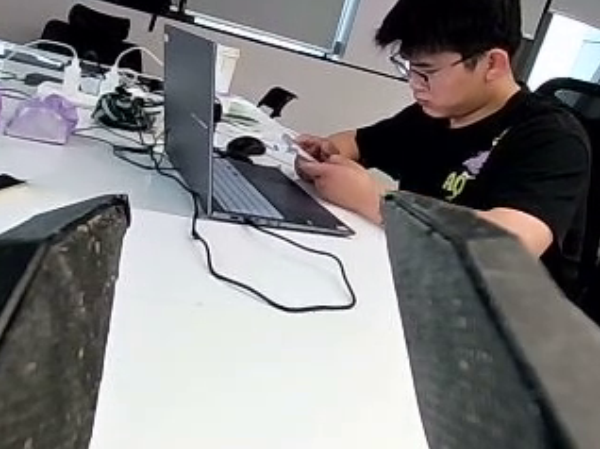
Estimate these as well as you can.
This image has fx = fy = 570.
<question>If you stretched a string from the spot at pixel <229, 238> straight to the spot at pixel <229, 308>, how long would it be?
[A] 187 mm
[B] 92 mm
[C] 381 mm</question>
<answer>A</answer>
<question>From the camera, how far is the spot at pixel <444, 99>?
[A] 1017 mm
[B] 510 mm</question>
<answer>A</answer>
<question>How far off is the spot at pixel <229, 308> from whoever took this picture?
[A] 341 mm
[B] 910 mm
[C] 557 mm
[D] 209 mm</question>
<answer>C</answer>
